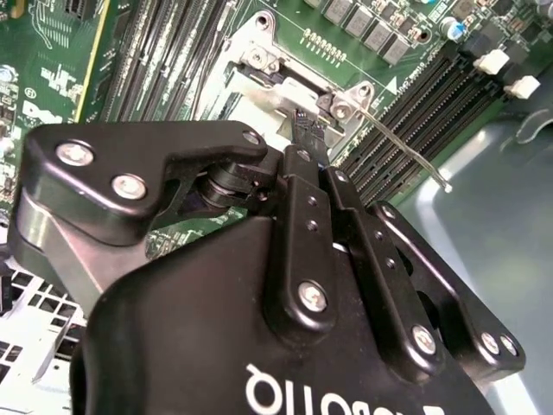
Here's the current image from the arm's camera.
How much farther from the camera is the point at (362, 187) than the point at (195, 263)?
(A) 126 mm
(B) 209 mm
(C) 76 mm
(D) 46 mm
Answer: A
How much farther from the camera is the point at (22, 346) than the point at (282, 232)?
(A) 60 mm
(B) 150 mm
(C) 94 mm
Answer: B
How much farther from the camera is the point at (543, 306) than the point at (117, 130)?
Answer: 34 mm
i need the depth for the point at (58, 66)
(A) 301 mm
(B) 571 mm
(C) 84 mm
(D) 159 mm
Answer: D
